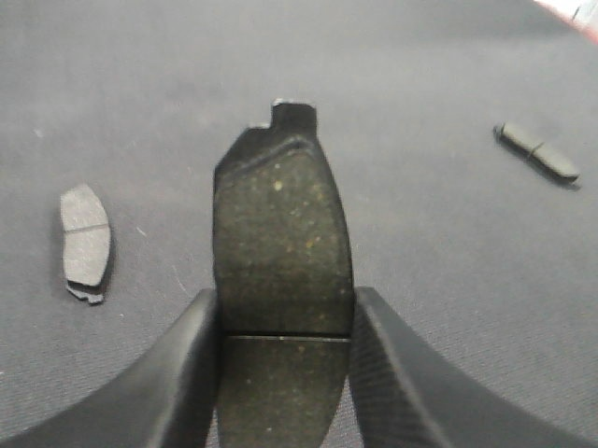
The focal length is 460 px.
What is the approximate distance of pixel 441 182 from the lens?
1.606ft

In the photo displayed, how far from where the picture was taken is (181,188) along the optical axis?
428 millimetres

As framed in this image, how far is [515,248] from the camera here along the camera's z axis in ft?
1.451

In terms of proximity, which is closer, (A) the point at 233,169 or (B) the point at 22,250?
(A) the point at 233,169

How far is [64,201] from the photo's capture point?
0.382m

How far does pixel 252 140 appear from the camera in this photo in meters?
0.114

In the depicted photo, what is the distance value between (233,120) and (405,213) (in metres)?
0.209

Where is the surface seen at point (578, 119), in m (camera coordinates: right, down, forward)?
(0.395, -0.113, 0.621)

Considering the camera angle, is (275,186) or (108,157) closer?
(275,186)

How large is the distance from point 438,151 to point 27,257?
421 millimetres

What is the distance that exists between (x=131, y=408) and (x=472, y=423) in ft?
0.168

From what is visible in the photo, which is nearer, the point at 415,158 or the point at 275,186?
the point at 275,186

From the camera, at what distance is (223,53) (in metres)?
0.600

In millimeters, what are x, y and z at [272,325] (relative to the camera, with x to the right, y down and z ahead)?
(-3, 30, 115)

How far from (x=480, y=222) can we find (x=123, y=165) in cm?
35.1

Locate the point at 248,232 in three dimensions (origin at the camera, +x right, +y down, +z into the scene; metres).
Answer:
(-0.009, 0.007, 0.112)

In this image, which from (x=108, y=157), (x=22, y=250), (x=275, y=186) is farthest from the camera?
(x=108, y=157)

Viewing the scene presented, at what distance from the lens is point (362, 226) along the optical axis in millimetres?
431

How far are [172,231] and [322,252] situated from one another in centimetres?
30.0

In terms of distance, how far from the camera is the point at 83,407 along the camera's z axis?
73 mm

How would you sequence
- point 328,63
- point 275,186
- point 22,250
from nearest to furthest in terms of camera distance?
1. point 275,186
2. point 22,250
3. point 328,63

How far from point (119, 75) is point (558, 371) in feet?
1.707

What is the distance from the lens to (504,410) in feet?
0.230
